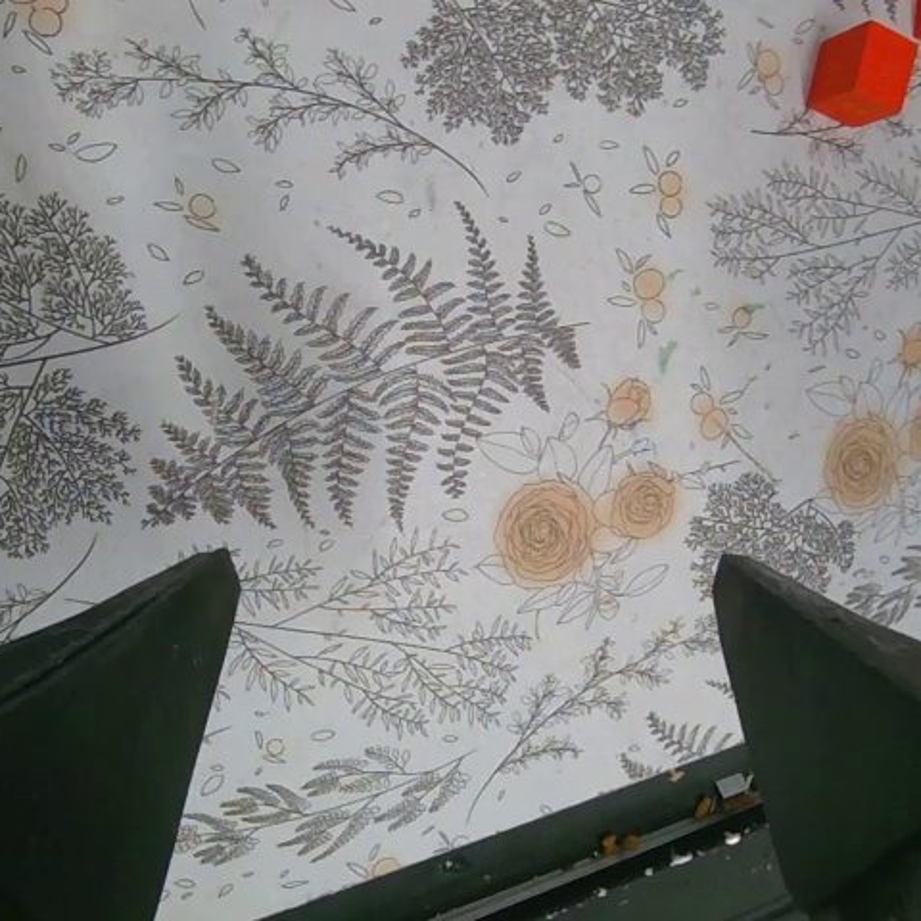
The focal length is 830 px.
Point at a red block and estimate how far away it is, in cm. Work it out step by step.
Location: (864, 58)
Opposite edges: (816, 62), (909, 85)
Apparent span = √((909 − 816)² + (85 − 62)²) = 96 px
Actual span ≈ 3.4 cm
Distance = focal length × actual span / apparent span = 830 × 3.4 / 96 = 29.4 cm
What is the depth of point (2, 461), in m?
0.243
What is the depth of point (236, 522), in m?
0.268
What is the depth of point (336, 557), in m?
0.280
